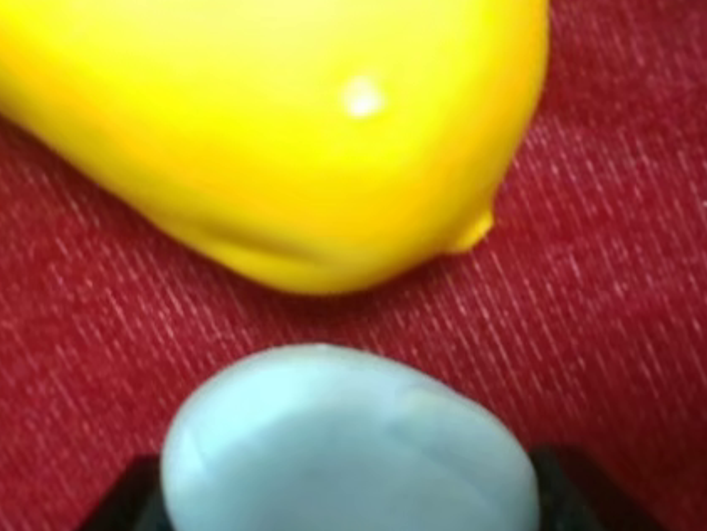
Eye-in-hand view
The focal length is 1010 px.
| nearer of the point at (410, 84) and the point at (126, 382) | The point at (410, 84). |
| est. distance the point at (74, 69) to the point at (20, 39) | 0.005 meters. |
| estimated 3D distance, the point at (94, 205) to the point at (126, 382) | 0.028 meters. |
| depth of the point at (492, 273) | 0.151 meters. |
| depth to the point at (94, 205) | 0.147 meters. |
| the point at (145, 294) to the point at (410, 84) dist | 0.072 meters. |
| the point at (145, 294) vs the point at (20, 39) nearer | The point at (20, 39). |
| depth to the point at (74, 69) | 0.088 meters. |
